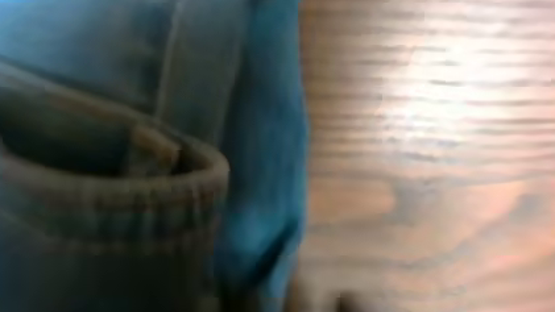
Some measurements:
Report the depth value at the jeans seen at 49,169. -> 14.1 cm
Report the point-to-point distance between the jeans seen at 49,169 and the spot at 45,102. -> 2.2 cm
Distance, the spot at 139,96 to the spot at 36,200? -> 4.8 cm
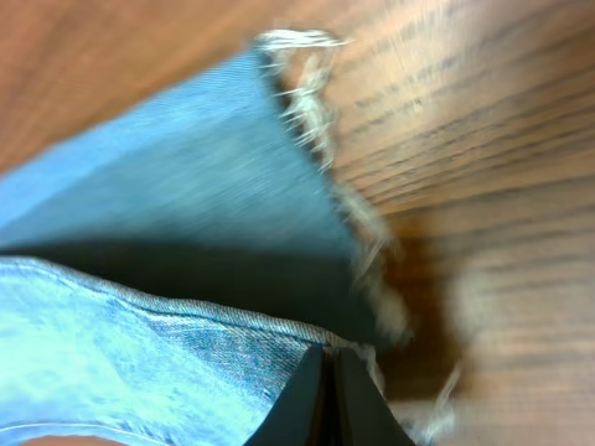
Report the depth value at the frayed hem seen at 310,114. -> 14.2 cm
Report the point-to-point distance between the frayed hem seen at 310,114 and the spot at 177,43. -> 5.7 cm
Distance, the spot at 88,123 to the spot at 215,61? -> 7.9 cm
